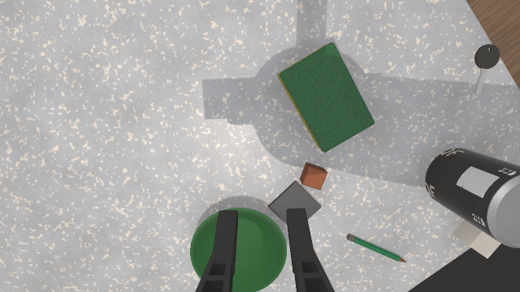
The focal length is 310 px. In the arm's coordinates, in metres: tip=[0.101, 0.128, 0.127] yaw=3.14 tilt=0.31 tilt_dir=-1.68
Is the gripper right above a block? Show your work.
Block: pixel (313, 176)
Spot straight below the gripper: (253, 134)
Gap right in the image ~ 0.067 m
Gap up in the image ~ -0.047 m
Image right, in the arm's axes = (cos(yaw), sin(yaw)) = (cos(3.14), sin(3.14)) = (-1.000, 0.002)
Image up, in the arm's axes = (-sin(yaw), cos(yaw)) = (-0.002, -1.000)
Move = gap right * image right + gap up * image up = 0.067 * (-1.000, 0.002) + (-0.047) * (-0.002, -1.000) = (-0.067, 0.047) m
Target = tip + move = (0.101, 0.128) + (-0.067, 0.047) = (0.034, 0.175) m
Distance to move = sqrt((-0.067)**2 + 0.047**2) = 0.082 m
Lined up (within 0.02 m)? 0.082 >= 0.02, so no
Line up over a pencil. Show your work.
Pencil: pixel (374, 248)
Spot straight below the gripper: (253, 134)
Gap right in the image ~ 0.150 m
Gap up in the image ~ -0.152 m
Image right, in the arm's axes = (cos(yaw), sin(yaw)) = (cos(3.14), sin(3.14)) = (-1.000, 0.002)
Image up, in the arm's axes = (-sin(yaw), cos(yaw)) = (-0.002, -1.000)
Move = gap right * image right + gap up * image up = 0.150 * (-1.000, 0.002) + (-0.152) * (-0.002, -1.000) = (-0.150, 0.152) m
Target = tip + move = (0.101, 0.128) + (-0.150, 0.152) = (-0.049, 0.280) m
Distance to move = sqrt((-0.150)**2 + 0.152**2) = 0.214 m
Lined up before moving (within 0.02 m)? 0.214 >= 0.02, so no
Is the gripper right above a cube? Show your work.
Cube: pixel (476, 238)
Spot straight below the gripper: (253, 134)
Gap right in the image ~ 0.263 m
Gap up in the image ~ -0.131 m
Image right, in the arm's axes = (cos(yaw), sin(yaw)) = (cos(3.14), sin(3.14)) = (-1.000, 0.002)
Image up, in the arm's axes = (-sin(yaw), cos(yaw)) = (-0.002, -1.000)
Move = gap right * image right + gap up * image up = 0.263 * (-1.000, 0.002) + (-0.131) * (-0.002, -1.000) = (-0.263, 0.132) m
Target = tip + move = (0.101, 0.128) + (-0.263, 0.132) = (-0.162, 0.260) m
Distance to move = sqrt((-0.263)**2 + 0.132**2) = 0.294 m
Lined up (within 0.02 m)? 0.294 >= 0.02, so no
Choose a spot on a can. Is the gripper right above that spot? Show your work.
Can: pixel (478, 191)
Spot straight below the gripper: (253, 134)
Gap right in the image ~ 0.212 m
Gap up in the image ~ -0.047 m
Image right, in the arm's axes = (cos(yaw), sin(yaw)) = (cos(3.14), sin(3.14)) = (-1.000, 0.002)
Image up, in the arm's axes = (-sin(yaw), cos(yaw)) = (-0.002, -1.000)
Move = gap right * image right + gap up * image up = 0.212 * (-1.000, 0.002) + (-0.047) * (-0.002, -1.000) = (-0.212, 0.047) m
Target = tip + move = (0.101, 0.128) + (-0.212, 0.047) = (-0.111, 0.175) m
Distance to move = sqrt((-0.212)**2 + 0.047**2) = 0.217 m
Lined up (within 0.02 m)? 0.217 >= 0.02, so no
